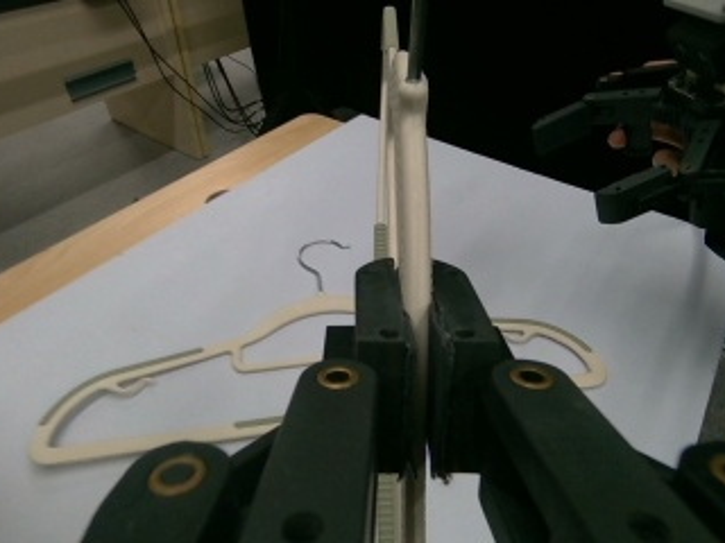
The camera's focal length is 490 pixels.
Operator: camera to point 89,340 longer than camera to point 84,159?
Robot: no
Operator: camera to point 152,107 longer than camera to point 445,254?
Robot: yes
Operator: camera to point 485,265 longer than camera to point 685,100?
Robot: yes
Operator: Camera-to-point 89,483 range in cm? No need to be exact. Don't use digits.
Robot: thirty-two centimetres
